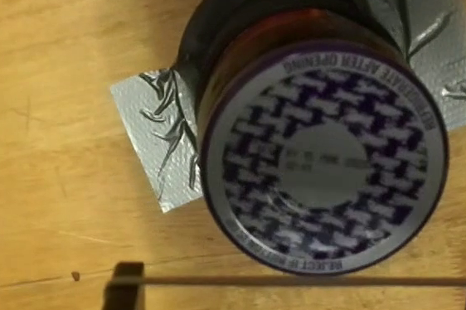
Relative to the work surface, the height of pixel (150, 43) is zero inches.
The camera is eleven inches above the work surface.
